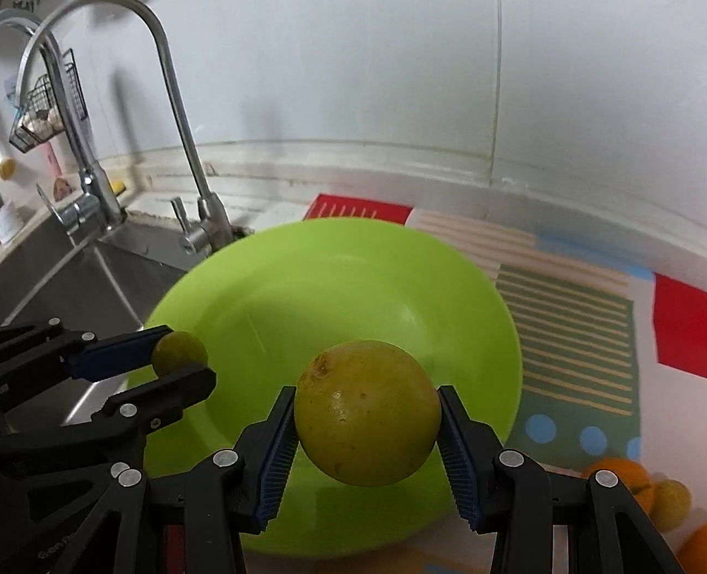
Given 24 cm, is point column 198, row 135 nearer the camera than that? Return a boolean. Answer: false
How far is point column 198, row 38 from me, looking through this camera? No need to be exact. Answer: 26 cm
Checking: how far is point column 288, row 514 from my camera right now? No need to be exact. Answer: 11 cm
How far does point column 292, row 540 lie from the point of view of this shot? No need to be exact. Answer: 10 cm
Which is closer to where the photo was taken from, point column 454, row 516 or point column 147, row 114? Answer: point column 454, row 516
